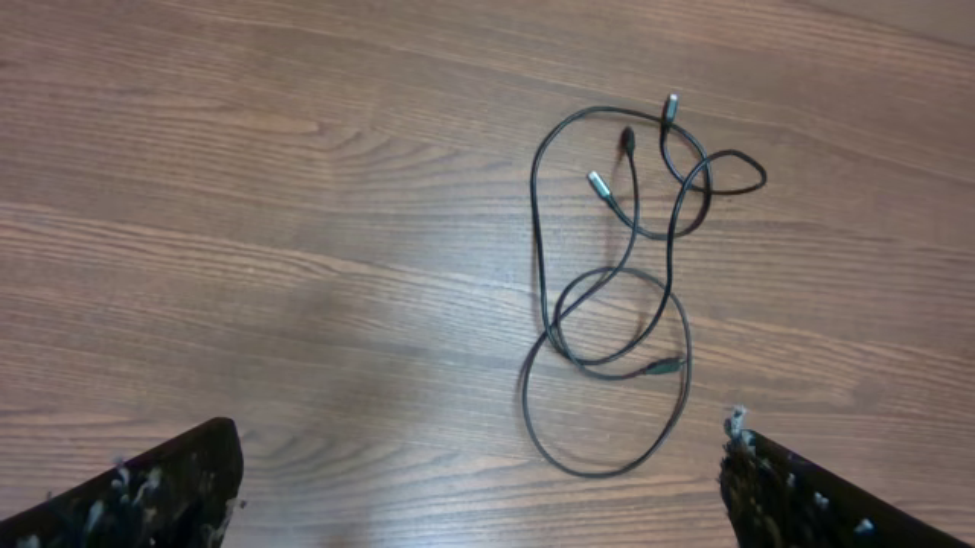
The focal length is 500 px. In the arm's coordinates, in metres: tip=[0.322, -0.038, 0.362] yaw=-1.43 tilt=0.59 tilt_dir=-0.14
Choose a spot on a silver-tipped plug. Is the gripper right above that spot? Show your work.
Silver-tipped plug: pixel (600, 187)
Going straight down, the gripper lands at: (412, 354)
Gap right in the image ≈ 0.183 m
Gap up in the image ≈ 0.167 m
Image right, in the arm's axes = (cos(yaw), sin(yaw)) = (cos(-1.43), sin(-1.43)) = (0.140, -0.990)
Image up, in the arm's axes = (-sin(yaw), cos(yaw)) = (0.990, 0.140)
Move = gap right × image right + gap up × image up = 0.183 × (0.140, -0.990) + 0.167 × (0.990, 0.140) = (0.191, -0.158) m
Goal = tip + move = (0.322, -0.038) + (0.191, -0.158) = (0.513, -0.196) m
Distance to move = √(0.191² + (-0.158)²) = 0.248 m
Lined up (within 0.02 m)? 0.248 ≥ 0.02, so no
